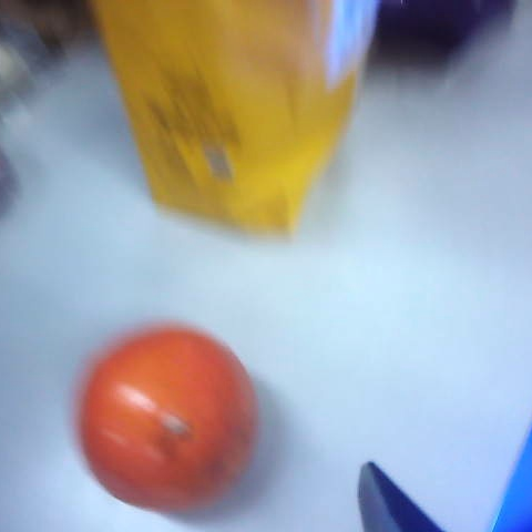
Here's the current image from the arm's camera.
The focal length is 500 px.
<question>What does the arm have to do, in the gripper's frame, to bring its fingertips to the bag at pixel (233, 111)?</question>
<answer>right by 1.6cm, up by 3.1cm, forward by 16.5cm</answer>
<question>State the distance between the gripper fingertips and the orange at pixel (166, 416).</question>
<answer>roughly 9.0cm</answer>
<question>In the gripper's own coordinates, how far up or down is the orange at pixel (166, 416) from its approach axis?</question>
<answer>down by 5.7cm</answer>
